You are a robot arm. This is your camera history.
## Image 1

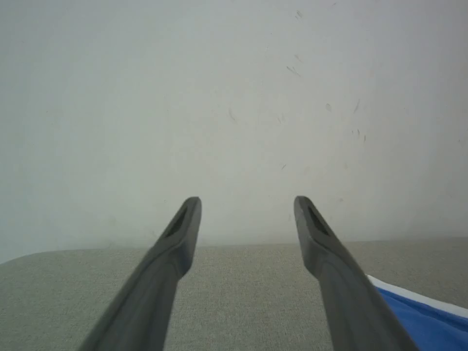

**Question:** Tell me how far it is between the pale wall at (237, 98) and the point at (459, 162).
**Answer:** 573 millimetres

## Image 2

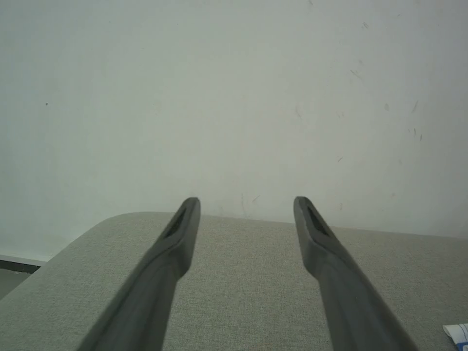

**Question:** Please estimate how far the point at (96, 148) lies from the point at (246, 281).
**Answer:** 555 millimetres

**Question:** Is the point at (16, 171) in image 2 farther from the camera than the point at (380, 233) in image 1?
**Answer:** Yep

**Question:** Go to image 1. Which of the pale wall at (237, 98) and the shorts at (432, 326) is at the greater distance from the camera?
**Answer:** The pale wall

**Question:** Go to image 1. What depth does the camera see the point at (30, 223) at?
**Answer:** 546 millimetres

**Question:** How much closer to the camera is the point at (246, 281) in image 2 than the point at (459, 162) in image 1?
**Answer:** 211 millimetres

